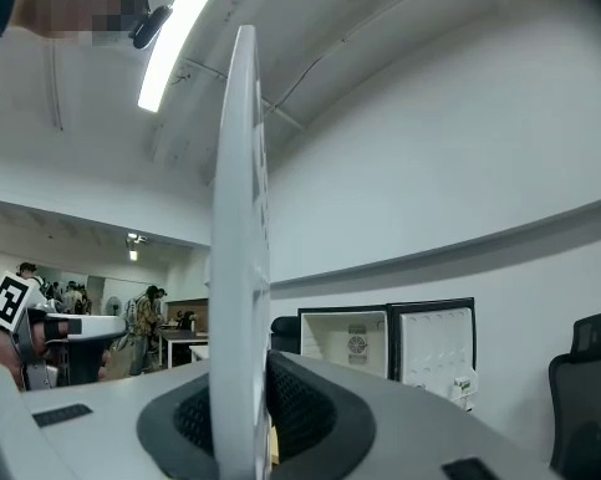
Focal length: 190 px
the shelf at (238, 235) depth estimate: 0.06 m.
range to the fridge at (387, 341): 0.58 m.
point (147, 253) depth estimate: 4.42 m.
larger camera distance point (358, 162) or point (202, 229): Point (202, 229).
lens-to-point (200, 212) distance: 2.69 m.
